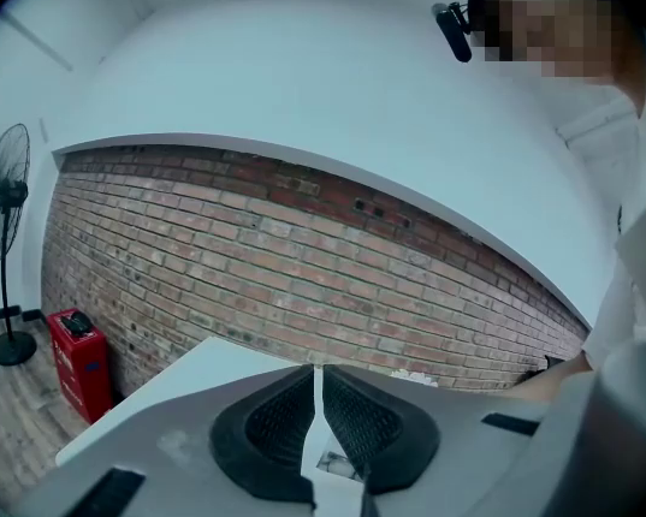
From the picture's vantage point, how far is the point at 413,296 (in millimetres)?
642

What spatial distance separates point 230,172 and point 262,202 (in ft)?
0.60

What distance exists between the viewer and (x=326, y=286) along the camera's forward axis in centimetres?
61.7

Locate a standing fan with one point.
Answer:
(7, 198)

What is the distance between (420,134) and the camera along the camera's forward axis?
52.6 centimetres

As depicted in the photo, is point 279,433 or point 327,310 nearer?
point 279,433

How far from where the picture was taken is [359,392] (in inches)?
2.73

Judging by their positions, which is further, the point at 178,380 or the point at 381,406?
the point at 178,380

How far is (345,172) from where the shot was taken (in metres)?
0.56

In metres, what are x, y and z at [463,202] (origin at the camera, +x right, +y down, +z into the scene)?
(0.477, -0.199, 0.530)

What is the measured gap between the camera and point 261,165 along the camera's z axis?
619 millimetres

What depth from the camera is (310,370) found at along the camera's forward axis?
0.305ft

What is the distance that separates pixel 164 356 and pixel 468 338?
1.35 meters

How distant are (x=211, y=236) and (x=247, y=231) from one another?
14.0 cm

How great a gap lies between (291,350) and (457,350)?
72.4 cm

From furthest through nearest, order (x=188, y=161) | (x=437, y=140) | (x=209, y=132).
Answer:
(x=188, y=161) → (x=437, y=140) → (x=209, y=132)

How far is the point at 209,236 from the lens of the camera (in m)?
0.59

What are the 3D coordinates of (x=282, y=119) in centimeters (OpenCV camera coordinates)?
(-12.0, -43.5, 49.0)
